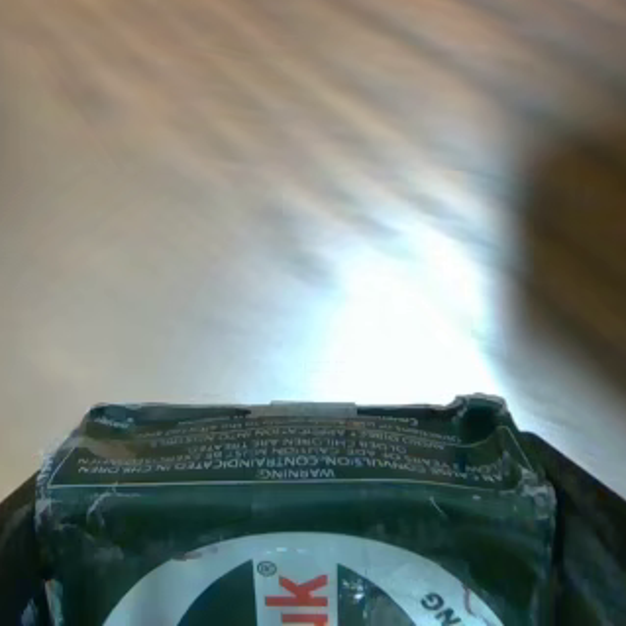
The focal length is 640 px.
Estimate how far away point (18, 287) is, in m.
0.239
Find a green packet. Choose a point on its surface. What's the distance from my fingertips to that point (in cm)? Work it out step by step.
Where the fingertips would meet: at (275, 504), depth ≈ 9.5 cm
Green packet: at (324, 515), depth ≈ 7.2 cm
Forward = object depth - fingertip depth = 7.2 - 9.5 = -2.3 cm
Right of the fingertips ≈ 0.6 cm
Down from the fingertips ≈ -0.7 cm
Total distance = sqrt(forward^2 + right^2 + down^2) = sqrt((-2.3)^2 + 0.6^2 + (-0.7)^2) = 2.5 cm
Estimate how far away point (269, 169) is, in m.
0.160
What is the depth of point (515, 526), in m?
0.072
